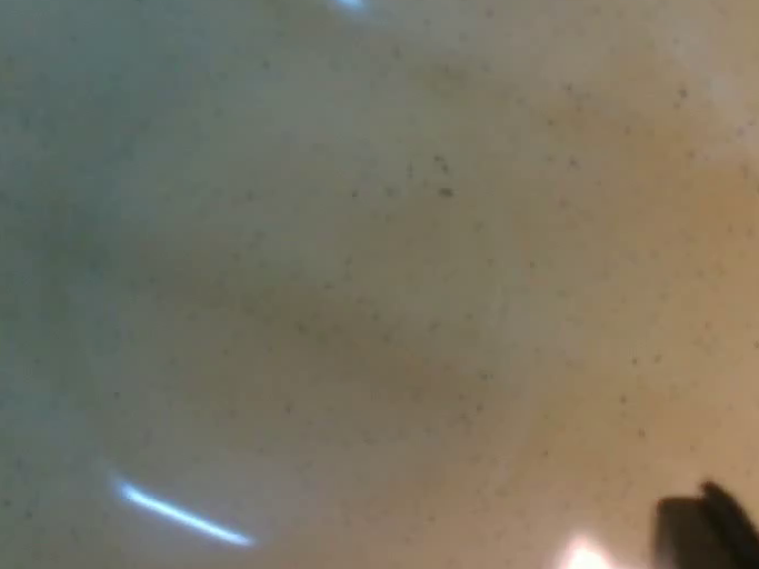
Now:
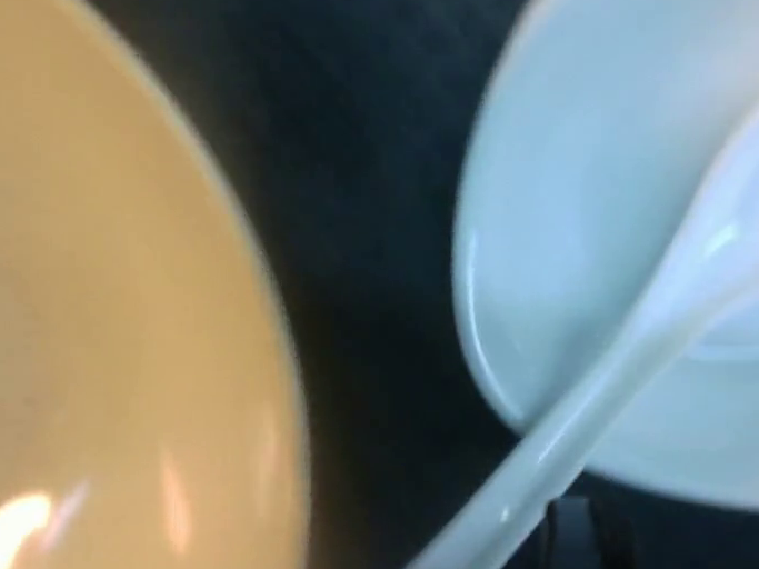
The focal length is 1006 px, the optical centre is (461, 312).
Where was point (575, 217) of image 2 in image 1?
out of view
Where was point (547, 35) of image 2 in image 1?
out of view
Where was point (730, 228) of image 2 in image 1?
out of view
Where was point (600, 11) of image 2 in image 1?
out of view
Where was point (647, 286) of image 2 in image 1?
out of view
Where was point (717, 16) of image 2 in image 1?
out of view
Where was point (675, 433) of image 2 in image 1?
out of view
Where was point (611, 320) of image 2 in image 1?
out of view
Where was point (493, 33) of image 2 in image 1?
out of view
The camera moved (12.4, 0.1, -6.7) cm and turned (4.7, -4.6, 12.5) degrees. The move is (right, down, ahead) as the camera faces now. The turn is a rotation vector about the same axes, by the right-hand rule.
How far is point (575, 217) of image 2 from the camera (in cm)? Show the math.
In image 1: out of view, so can't triangulate
Depth by eye: about 22.2 cm
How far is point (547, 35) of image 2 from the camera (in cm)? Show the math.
In image 1: out of view, so can't triangulate
Depth by eye: about 20.3 cm
